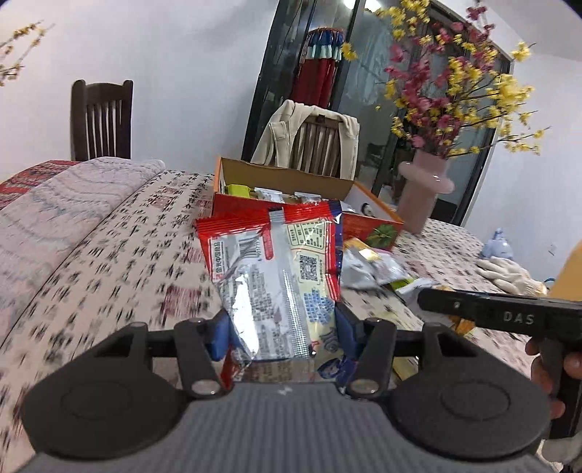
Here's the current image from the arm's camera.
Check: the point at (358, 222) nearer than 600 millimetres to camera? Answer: yes
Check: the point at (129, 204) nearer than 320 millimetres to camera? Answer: no
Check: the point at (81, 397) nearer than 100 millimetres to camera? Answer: yes
